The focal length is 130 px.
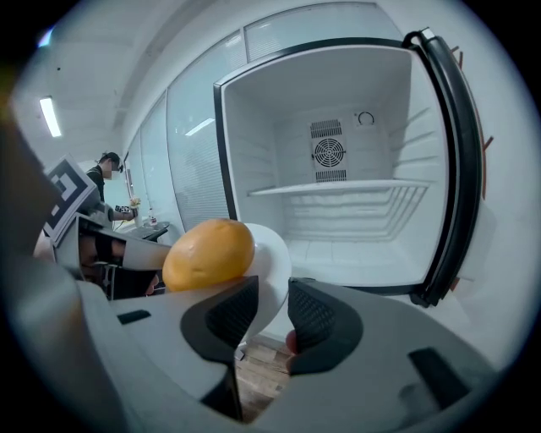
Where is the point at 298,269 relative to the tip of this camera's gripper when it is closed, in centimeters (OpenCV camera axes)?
(6.6, 6.5, 15.0)

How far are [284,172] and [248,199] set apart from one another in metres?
0.181

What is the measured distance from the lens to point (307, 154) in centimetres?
35.2

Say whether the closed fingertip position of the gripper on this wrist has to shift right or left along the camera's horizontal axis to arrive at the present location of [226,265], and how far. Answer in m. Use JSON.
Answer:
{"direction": "left", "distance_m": 0.028}

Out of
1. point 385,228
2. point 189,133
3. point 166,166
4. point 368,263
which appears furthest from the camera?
point 166,166

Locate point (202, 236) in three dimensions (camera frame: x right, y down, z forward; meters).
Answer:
(-0.058, 0.019, 0.099)

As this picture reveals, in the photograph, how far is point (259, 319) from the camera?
95 mm

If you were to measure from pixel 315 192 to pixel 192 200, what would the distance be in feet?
3.730

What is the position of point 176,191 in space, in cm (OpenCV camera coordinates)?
(-101.1, -24.1, 117.0)

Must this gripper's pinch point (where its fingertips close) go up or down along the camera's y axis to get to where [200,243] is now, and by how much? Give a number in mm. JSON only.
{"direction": "up", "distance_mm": 29}

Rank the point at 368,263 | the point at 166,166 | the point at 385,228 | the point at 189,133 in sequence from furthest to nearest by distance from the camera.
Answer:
the point at 166,166, the point at 189,133, the point at 385,228, the point at 368,263

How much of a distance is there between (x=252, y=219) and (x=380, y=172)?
0.370 meters

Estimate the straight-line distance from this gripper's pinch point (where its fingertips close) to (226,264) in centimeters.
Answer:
3.4

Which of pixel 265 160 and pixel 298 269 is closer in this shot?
pixel 298 269

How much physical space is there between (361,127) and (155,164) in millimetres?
2033

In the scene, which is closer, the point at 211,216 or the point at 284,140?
the point at 284,140

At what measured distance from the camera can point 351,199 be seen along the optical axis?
1.104 ft

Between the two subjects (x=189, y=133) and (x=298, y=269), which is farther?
(x=189, y=133)

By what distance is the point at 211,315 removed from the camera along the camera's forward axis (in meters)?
0.052

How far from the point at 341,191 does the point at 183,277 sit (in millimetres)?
396

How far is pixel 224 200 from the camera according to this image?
3.035 feet

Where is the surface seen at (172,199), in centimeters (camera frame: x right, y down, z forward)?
(-111.0, -16.9, 123.2)

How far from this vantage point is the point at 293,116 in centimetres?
32.8

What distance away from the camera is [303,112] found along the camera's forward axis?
1.032ft

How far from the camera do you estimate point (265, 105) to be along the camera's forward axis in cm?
27.4

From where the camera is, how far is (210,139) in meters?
0.816

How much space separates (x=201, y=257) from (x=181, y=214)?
148.0cm
